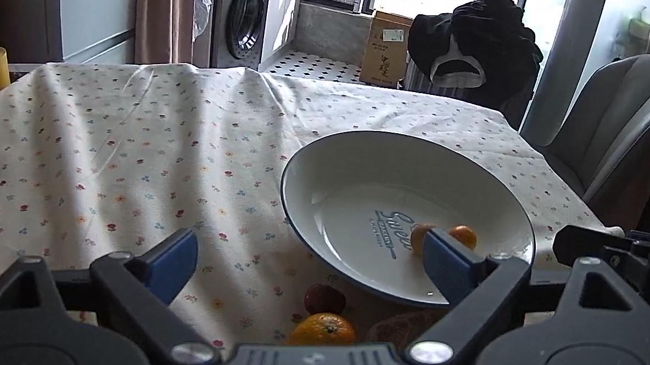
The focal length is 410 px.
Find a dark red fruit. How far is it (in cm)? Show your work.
Position in the image: (325, 299)
Edge pixels: (303, 299), (346, 299)
Size in pixels = 346 - 303 = 43 px
Real size ≈ 2.6 cm
Distance = focal length · real size / size in pixels = 410 · 2.6 / 43 = 24.8 cm
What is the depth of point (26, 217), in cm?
25.7
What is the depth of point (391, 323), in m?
0.225
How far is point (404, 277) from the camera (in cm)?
27.7
